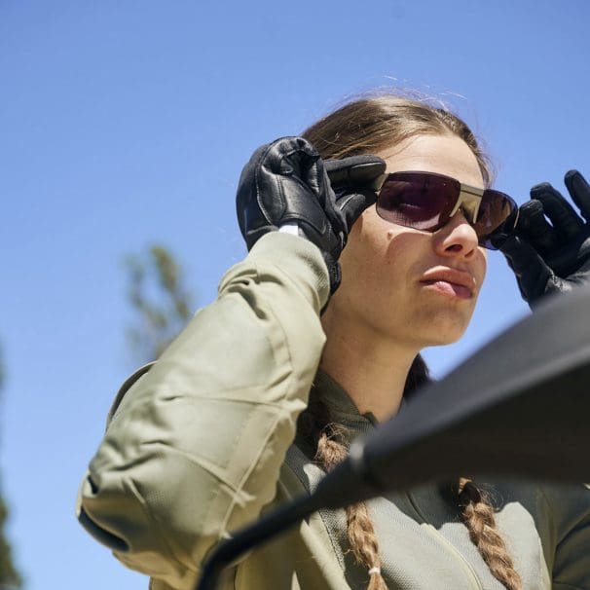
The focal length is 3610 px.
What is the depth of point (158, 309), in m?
12.23
